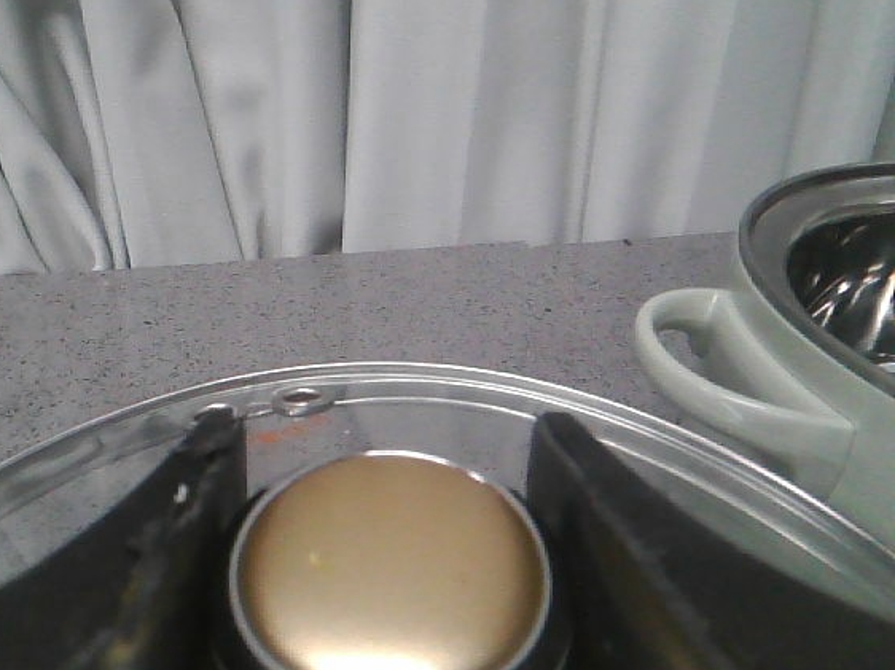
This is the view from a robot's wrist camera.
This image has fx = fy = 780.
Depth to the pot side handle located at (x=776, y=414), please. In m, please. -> 0.199
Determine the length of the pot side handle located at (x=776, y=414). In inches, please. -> 2.8
